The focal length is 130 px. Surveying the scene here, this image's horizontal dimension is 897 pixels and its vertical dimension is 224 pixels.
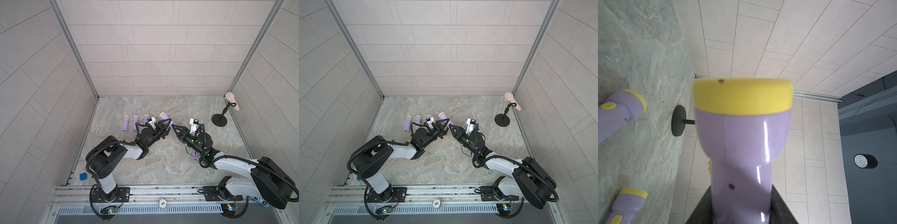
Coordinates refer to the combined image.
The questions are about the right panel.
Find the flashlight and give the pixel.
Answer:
(742, 139)

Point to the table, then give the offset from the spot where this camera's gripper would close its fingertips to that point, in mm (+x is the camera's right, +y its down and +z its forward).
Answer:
(625, 57), offset (-210, -144, 120)

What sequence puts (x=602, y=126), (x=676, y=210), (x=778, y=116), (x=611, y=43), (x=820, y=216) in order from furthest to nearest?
(x=820, y=216)
(x=676, y=210)
(x=611, y=43)
(x=602, y=126)
(x=778, y=116)

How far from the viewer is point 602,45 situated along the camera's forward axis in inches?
6.82

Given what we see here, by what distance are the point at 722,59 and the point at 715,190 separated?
0.61m

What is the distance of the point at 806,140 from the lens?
2.500 feet

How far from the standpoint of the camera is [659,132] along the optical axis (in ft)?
1.14

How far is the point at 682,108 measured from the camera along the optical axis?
0.48 m

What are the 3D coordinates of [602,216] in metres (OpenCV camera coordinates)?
(-0.240, 0.160, 0.185)

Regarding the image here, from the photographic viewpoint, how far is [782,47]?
52.8 centimetres

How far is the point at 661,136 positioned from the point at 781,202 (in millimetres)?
396

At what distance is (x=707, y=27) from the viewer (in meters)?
0.46

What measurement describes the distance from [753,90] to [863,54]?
708mm

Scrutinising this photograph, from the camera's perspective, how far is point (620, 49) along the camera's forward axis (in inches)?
7.96

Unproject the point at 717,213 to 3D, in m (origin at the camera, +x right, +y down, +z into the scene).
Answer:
(-0.018, 0.055, 0.069)

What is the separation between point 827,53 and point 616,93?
26.60 inches

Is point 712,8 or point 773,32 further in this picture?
point 773,32

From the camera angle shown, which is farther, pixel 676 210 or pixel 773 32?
pixel 676 210

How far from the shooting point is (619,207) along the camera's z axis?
0.19 metres
